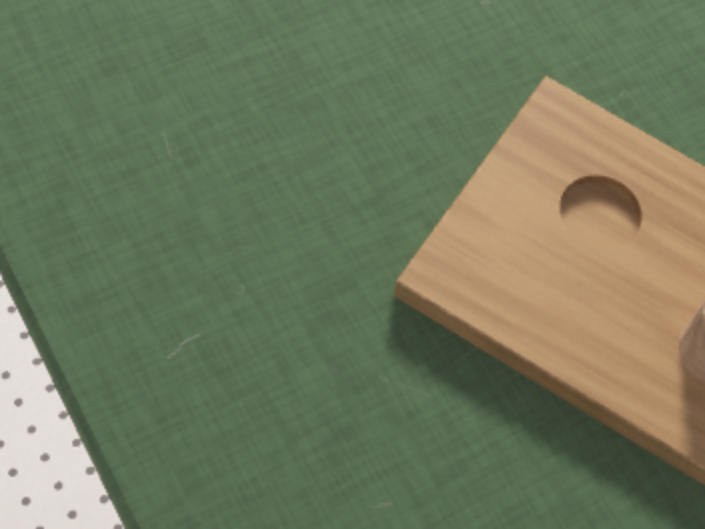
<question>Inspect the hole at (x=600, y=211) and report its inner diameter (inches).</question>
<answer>0.9 in</answer>
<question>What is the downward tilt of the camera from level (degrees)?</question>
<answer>62 deg</answer>
